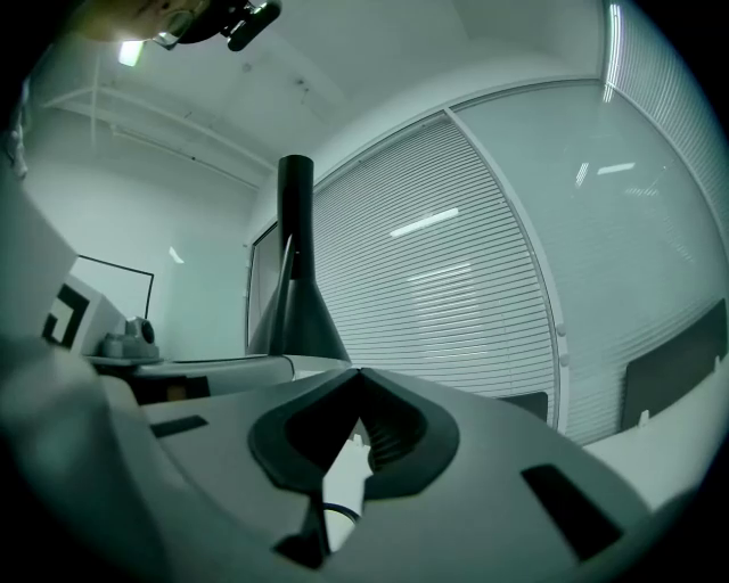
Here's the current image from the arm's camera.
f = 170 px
* **direct distance the spot at (368, 333)–the lamp @ (296, 302) (centimeters):** 57.0
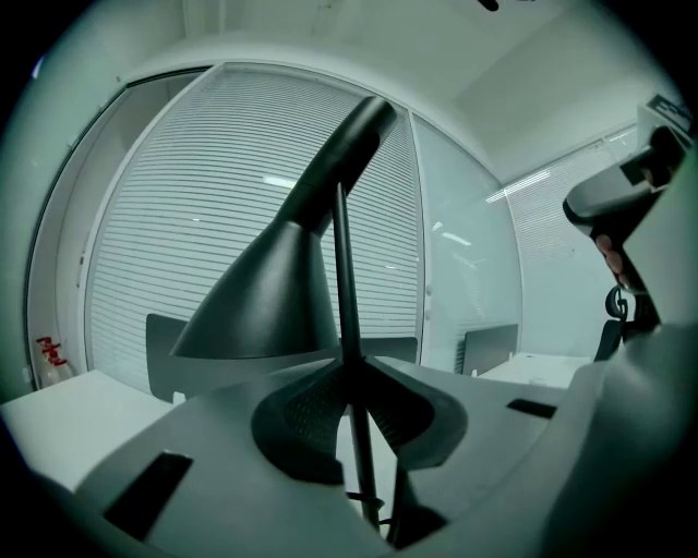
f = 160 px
* **direct distance the spot at (238, 242)–the spot at (502, 246) (centimeters):** 151.3
